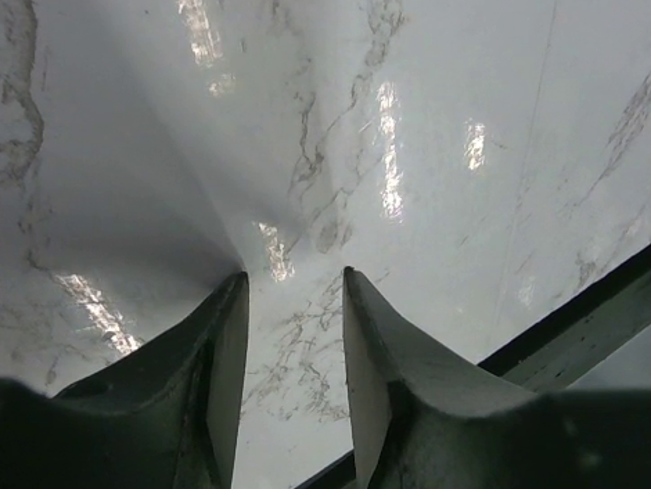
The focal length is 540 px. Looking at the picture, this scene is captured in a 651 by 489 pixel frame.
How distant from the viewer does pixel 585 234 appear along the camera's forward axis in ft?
0.903

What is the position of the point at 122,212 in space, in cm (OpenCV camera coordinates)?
(-4.4, -0.7, 11.5)

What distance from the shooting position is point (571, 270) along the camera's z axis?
0.976ft

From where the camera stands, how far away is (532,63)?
0.160 metres

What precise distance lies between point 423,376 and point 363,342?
0.068ft

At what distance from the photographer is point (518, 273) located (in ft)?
0.851

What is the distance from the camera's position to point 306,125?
12.7 cm

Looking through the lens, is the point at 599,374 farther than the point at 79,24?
Yes

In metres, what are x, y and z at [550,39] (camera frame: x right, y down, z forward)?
(0.065, -0.060, 0.157)

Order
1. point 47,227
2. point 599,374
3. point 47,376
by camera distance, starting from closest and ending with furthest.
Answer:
point 47,227 → point 47,376 → point 599,374

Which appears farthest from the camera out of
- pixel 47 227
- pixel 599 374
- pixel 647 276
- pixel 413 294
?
pixel 599 374

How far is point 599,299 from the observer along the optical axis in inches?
14.37

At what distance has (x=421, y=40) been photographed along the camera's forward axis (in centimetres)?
13.0

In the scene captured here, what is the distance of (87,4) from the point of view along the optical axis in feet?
0.277

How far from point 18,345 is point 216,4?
0.088 meters

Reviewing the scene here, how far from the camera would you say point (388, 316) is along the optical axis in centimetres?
11.1

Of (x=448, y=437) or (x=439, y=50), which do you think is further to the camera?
(x=439, y=50)

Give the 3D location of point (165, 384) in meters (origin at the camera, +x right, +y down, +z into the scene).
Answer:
(-0.022, 0.019, 0.075)

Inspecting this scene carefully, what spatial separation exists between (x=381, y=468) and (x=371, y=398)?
1.3 centimetres

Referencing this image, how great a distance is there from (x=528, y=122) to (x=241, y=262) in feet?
0.347

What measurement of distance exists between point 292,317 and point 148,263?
0.062 meters

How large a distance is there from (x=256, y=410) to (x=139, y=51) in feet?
0.487

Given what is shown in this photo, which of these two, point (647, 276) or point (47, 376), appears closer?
point (47, 376)
